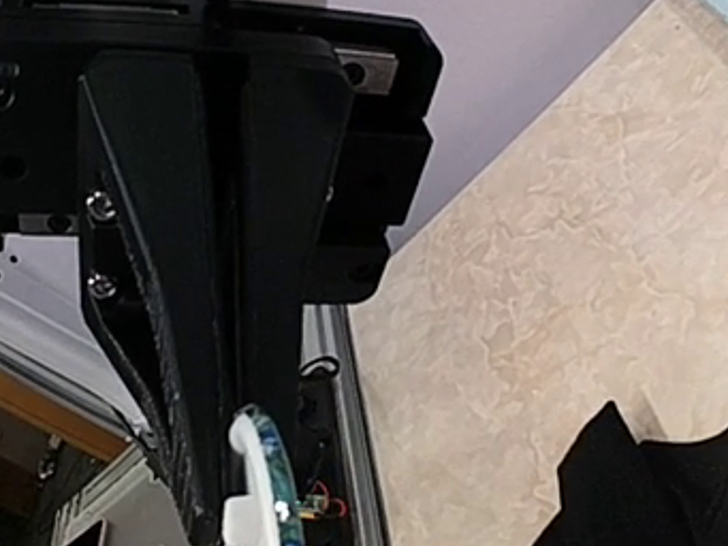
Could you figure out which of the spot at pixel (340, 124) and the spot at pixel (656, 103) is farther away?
spot at pixel (656, 103)
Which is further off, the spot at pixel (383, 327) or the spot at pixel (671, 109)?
spot at pixel (383, 327)
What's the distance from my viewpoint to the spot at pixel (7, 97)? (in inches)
4.8
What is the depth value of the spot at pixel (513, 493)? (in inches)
17.1
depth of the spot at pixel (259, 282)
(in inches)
4.1
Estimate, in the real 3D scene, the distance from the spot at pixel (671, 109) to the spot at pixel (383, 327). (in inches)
11.9
